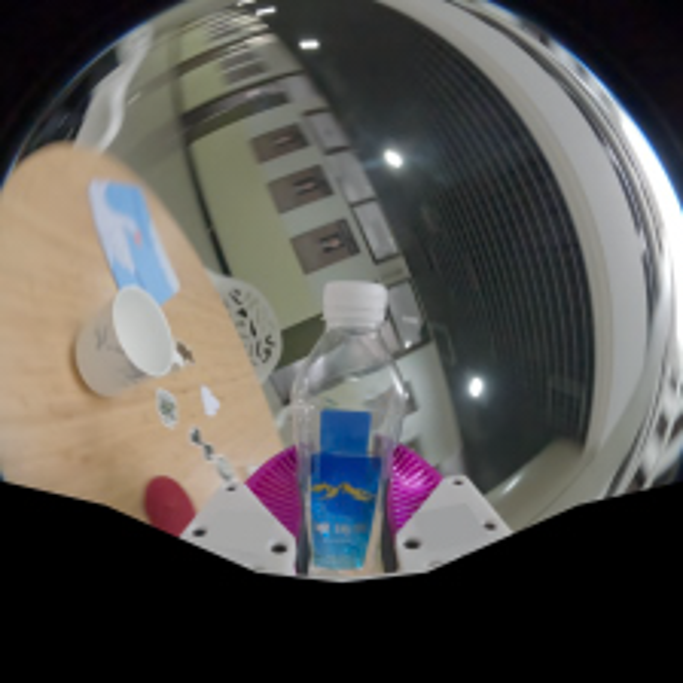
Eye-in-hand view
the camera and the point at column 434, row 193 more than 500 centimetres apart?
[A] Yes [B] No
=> B
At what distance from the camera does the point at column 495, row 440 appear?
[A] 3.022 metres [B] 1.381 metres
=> A
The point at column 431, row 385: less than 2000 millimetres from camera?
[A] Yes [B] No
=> B
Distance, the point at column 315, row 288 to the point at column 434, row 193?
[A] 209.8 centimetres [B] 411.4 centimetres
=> A
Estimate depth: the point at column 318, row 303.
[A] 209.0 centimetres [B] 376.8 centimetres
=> B
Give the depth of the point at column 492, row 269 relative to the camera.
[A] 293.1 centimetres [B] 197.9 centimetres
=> B
